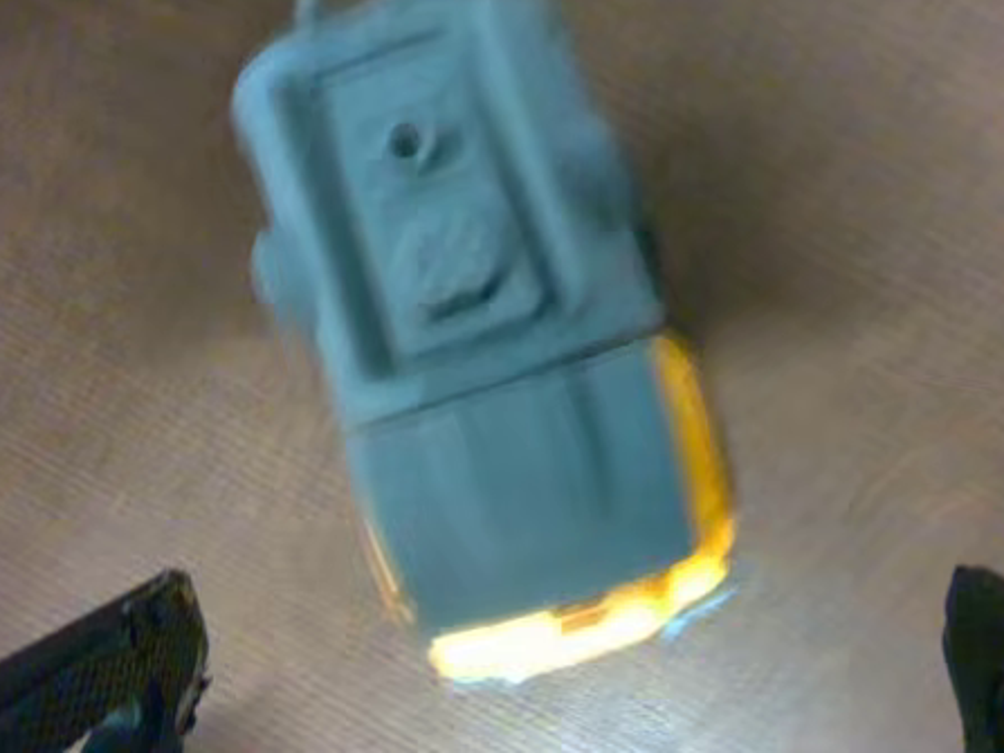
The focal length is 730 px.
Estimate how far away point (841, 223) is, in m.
0.16
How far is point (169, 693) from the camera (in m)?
0.09
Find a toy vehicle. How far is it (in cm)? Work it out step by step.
Pixel: (450, 257)
Edge pixels: (326, 364), (642, 254)
Size in pixels = sqrt((642 - 326)**2 + (364 - 254)**2) = 335 px
True size ~ 4.4 cm
Depth = focal length * true size / size in pixels = 730 * 4.4 / 335 = 9.6 cm
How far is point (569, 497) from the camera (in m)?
0.09
